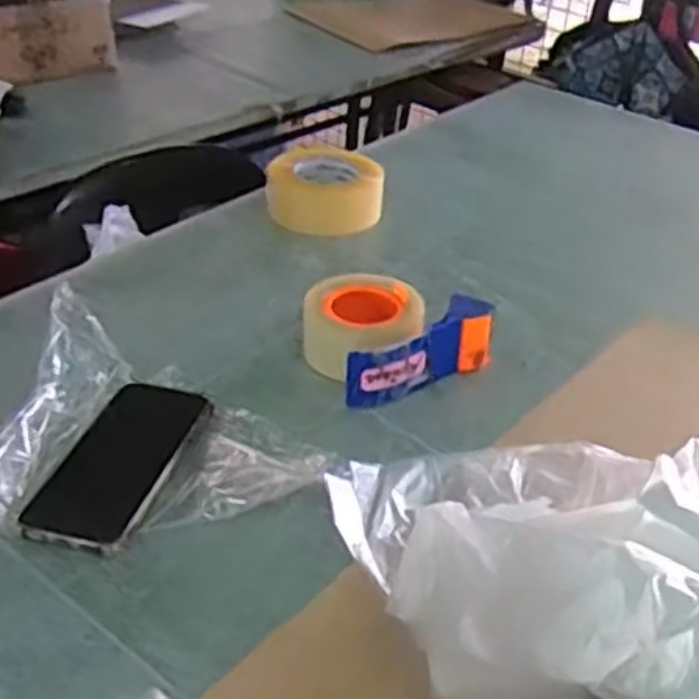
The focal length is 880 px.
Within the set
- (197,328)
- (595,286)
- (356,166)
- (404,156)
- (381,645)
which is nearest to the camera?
(381,645)

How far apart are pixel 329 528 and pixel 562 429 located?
231 mm

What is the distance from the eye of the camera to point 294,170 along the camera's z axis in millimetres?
1049

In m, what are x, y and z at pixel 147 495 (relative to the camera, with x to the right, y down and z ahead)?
(-0.148, 0.107, 0.661)

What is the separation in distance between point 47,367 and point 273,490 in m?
0.235

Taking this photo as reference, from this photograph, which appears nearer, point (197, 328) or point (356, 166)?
point (197, 328)

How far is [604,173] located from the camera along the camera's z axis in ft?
4.356

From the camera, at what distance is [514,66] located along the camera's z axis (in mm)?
2721

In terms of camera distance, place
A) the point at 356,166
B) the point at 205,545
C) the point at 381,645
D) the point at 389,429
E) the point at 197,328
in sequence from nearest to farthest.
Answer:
the point at 381,645, the point at 205,545, the point at 389,429, the point at 197,328, the point at 356,166

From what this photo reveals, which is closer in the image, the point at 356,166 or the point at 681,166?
the point at 356,166

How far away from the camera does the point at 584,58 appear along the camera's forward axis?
7.618 feet

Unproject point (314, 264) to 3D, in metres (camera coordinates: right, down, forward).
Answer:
(-0.038, -0.093, 0.965)

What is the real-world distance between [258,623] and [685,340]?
49.3 centimetres

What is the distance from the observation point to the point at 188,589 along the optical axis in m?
0.600

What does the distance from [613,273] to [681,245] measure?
16.1cm

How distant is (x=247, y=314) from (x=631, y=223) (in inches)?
22.09

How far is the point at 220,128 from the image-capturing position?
169.0cm

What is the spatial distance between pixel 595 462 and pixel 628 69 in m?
1.895

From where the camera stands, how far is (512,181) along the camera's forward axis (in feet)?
4.128

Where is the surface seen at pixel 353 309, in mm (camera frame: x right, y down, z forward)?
(4, -36, 803)

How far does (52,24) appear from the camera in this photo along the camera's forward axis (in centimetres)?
189.7

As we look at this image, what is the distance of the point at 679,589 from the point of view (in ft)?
1.432

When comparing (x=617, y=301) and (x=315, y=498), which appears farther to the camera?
(x=617, y=301)
